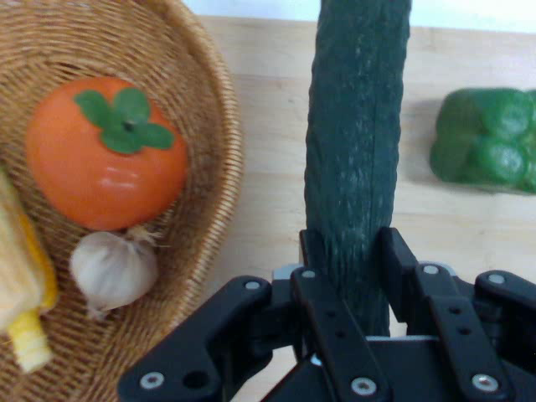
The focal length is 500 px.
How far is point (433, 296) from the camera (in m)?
0.129
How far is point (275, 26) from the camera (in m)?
0.376
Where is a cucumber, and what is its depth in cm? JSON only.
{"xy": [363, 33], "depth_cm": 17.8}
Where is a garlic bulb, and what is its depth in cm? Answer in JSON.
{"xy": [114, 271], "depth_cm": 28.4}
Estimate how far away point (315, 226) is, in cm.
19.2
